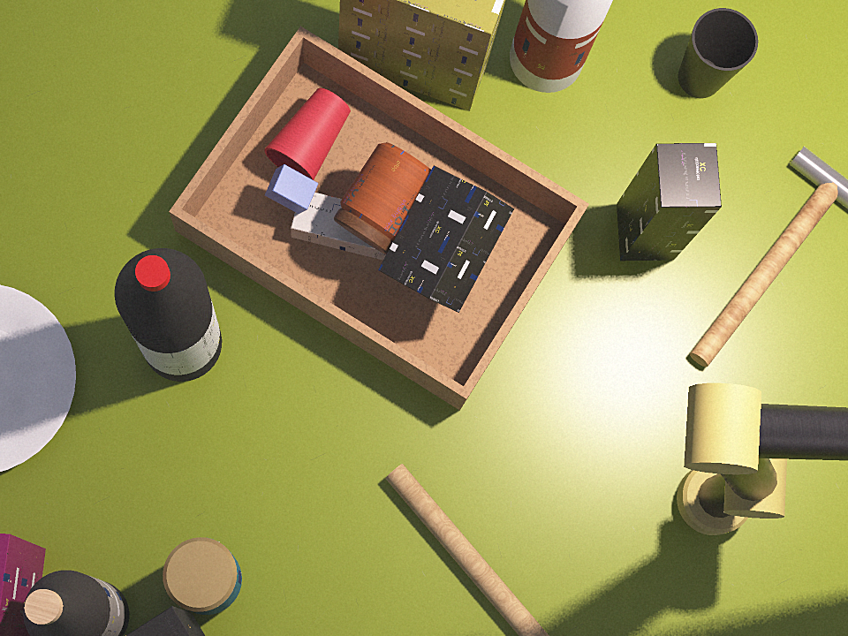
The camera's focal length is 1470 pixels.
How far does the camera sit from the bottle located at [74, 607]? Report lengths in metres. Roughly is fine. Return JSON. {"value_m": 1.3}
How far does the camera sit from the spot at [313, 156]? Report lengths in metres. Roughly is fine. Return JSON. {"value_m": 1.6}
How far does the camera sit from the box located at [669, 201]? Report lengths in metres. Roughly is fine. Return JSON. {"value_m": 1.5}
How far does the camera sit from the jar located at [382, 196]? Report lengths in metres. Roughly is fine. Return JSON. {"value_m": 1.6}
